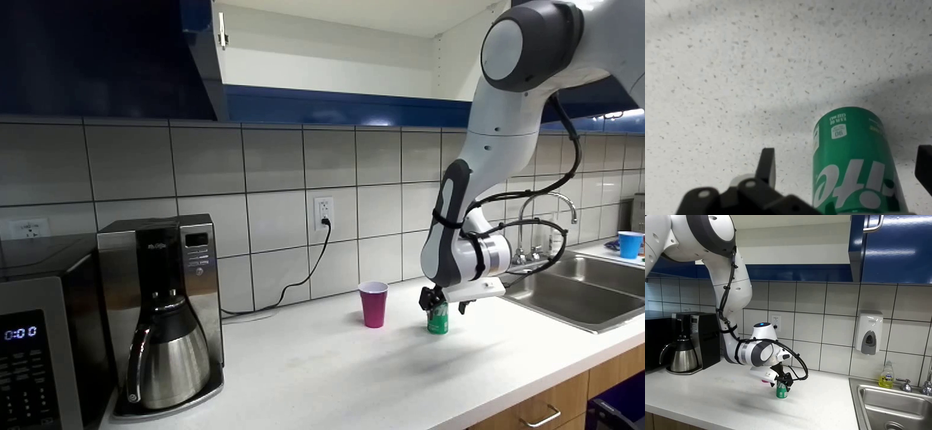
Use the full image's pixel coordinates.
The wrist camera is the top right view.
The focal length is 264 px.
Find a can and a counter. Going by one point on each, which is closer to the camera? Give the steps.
Can: pixel (853, 145), depth ≈ 17.8 cm
Counter: pixel (689, 89), depth ≈ 21.3 cm
Depths: 17.8 < 21.3
Answer: can
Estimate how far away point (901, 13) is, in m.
0.16
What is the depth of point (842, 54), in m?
0.18
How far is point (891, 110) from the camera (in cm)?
21.1
